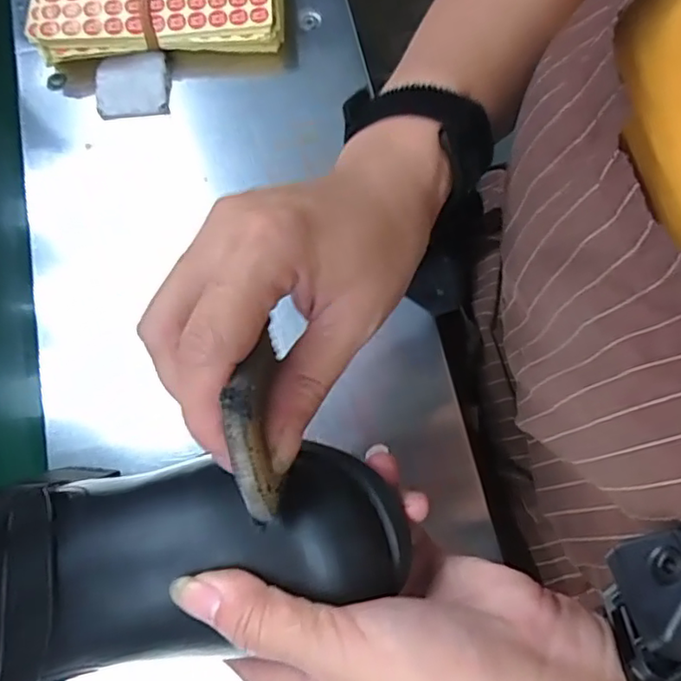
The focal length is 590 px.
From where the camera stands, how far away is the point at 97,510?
23.6 centimetres

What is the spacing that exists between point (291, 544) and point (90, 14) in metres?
0.382

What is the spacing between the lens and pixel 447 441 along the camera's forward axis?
695 mm

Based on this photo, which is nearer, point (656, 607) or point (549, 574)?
point (656, 607)

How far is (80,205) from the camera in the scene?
29.26 inches

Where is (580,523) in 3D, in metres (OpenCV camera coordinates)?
(0.107, 0.081, 0.260)

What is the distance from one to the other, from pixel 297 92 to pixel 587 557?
1.127 ft

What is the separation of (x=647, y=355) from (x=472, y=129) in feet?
0.394

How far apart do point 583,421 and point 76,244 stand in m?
0.697

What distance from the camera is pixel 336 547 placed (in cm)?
20.3

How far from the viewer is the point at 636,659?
0.607 feet

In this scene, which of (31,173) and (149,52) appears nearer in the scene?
(149,52)

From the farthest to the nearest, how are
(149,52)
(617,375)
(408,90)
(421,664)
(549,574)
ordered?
(149,52) > (549,574) > (408,90) > (617,375) > (421,664)

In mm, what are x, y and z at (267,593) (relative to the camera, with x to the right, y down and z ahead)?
(-23, 82, 195)

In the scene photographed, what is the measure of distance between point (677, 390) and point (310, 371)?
11.4cm

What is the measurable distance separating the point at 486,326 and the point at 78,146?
566mm

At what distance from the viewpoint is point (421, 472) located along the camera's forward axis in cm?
67.8

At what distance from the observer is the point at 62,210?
73.3cm

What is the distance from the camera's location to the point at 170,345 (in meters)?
0.191

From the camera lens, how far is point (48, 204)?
0.722 metres

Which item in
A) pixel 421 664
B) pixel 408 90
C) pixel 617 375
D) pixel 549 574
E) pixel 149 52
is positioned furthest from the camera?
pixel 149 52

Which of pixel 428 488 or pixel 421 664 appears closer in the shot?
pixel 421 664

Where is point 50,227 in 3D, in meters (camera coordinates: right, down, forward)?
(-0.349, -0.138, 0.731)
